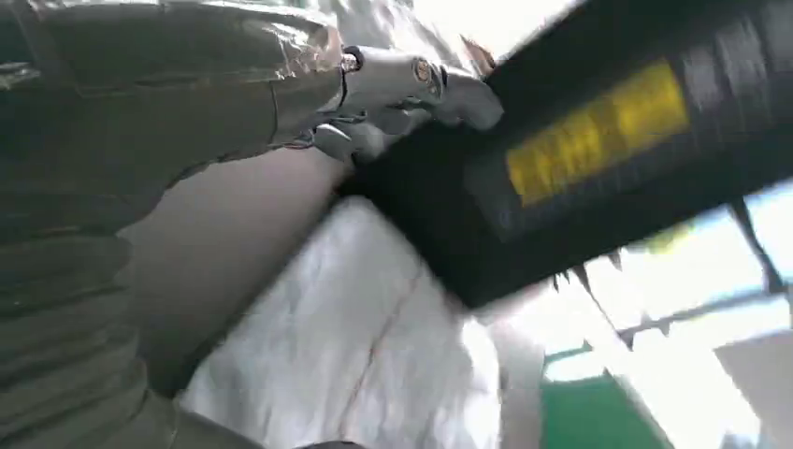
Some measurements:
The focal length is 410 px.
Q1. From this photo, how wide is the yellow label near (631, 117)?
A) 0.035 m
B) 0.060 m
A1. A

